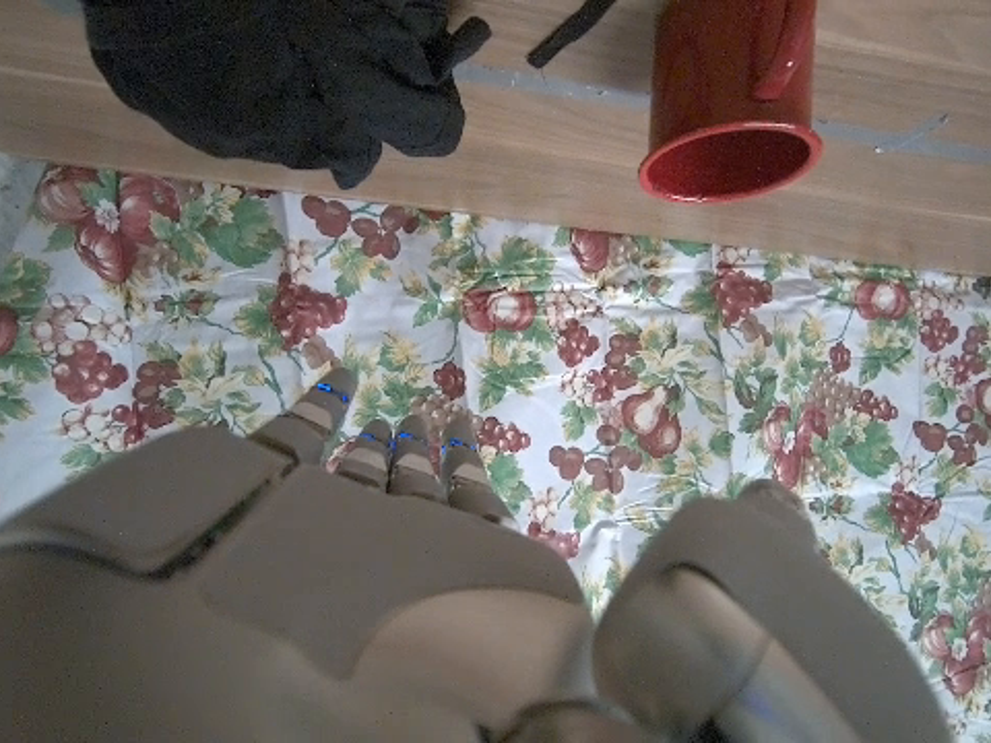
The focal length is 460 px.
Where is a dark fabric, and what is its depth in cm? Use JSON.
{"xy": [281, 81], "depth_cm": 19.4}
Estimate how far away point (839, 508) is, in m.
0.675
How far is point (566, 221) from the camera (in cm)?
57.2
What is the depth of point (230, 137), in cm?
18.5
